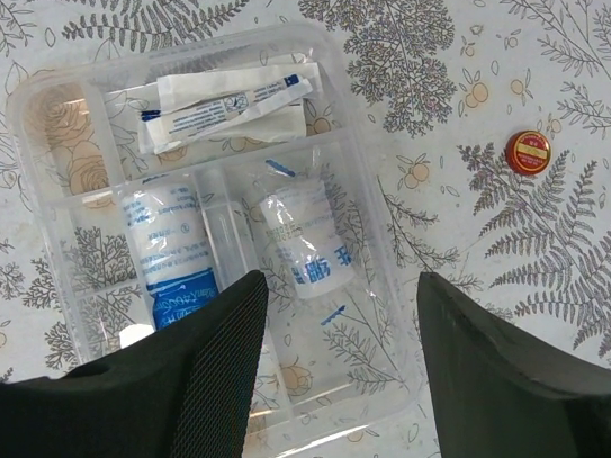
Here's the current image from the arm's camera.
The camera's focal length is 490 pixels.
Question: Confirm or deny: the small red cap seen at (527,149) is wider than 6 cm.
Answer: no

Question: Compute the depth of the small red cap seen at (527,149) in camera coordinates. Tell me briefly.
Answer: Depth: 28.1 cm.

